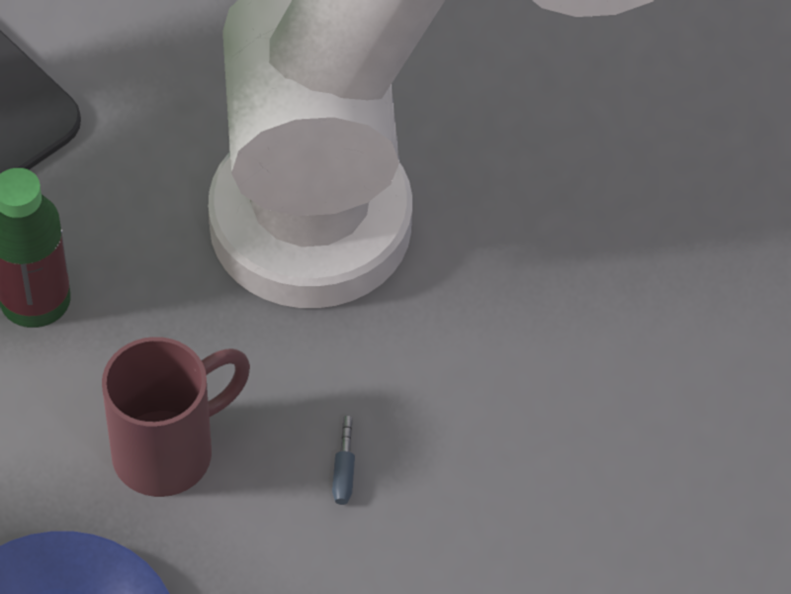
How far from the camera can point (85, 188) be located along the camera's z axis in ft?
6.12

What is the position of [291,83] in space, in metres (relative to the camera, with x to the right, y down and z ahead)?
(-0.066, -0.134, 1.667)

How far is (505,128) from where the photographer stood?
1903 mm

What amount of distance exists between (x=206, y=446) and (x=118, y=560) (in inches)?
3.73

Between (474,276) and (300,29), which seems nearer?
(300,29)

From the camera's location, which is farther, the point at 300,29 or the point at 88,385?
the point at 88,385

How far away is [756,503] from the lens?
173.9cm

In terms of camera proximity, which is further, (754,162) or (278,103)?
(754,162)

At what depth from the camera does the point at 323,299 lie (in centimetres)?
180.3

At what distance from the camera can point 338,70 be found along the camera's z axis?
5.397ft

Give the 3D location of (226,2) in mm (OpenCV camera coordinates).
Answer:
(-125, -218, 1961)

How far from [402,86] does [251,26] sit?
0.779 feet

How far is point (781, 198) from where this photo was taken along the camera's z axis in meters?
1.88

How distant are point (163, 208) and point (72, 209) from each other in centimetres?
6.4

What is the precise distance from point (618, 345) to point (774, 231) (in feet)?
0.49

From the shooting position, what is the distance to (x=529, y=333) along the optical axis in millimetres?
1808

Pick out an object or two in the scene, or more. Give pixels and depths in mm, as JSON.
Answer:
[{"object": "plug", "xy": [344, 465], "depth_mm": 1733}]

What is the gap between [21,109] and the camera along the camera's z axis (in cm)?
189.0
